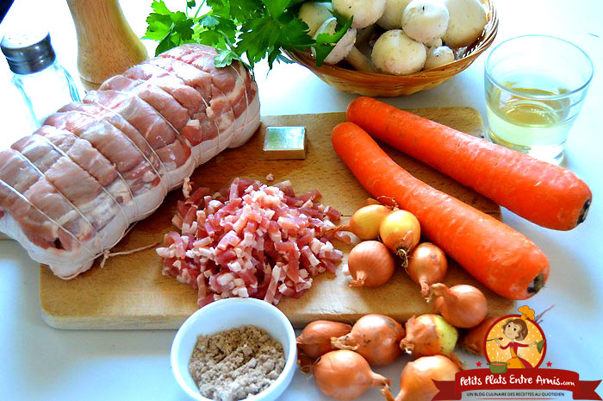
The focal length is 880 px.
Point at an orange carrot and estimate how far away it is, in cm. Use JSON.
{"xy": [480, 165], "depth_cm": 63.7}
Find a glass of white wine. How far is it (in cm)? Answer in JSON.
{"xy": [535, 93], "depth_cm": 67.4}
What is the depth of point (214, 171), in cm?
69.1
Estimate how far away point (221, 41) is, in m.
0.689
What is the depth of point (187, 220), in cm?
63.8
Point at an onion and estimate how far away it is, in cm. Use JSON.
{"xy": [374, 339], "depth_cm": 55.1}
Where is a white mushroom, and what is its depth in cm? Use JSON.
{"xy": [345, 47], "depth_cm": 67.1}
